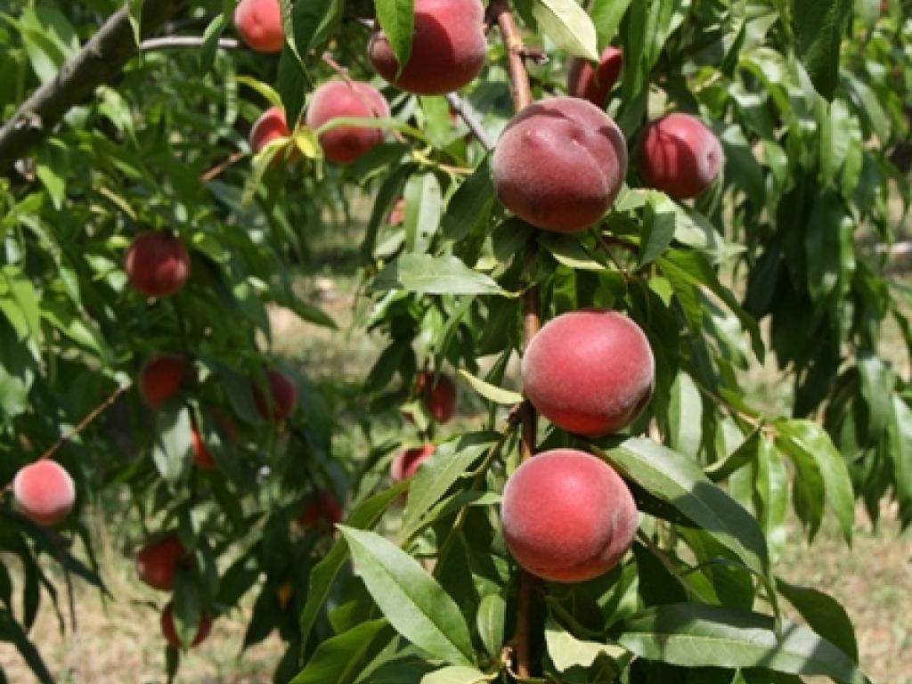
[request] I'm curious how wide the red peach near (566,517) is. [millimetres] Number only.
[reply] 67
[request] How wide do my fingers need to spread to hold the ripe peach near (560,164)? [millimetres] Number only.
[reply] 67
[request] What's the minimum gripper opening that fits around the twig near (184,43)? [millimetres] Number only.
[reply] 9
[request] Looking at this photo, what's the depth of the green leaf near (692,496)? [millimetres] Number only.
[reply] 1061
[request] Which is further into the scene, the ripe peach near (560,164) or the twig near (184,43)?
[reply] twig
